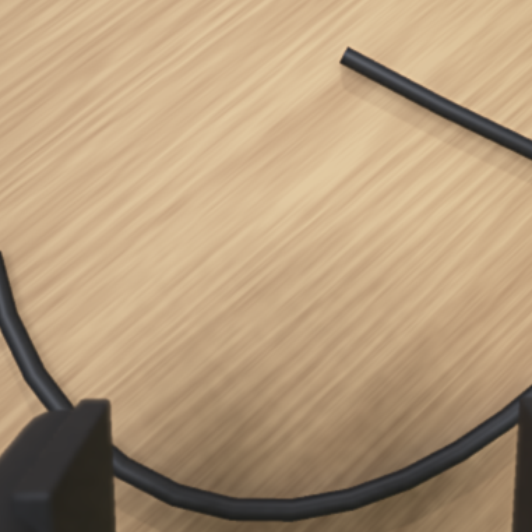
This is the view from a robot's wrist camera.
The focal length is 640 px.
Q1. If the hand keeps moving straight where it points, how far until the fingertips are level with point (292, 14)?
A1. That'd be 14.9 cm.

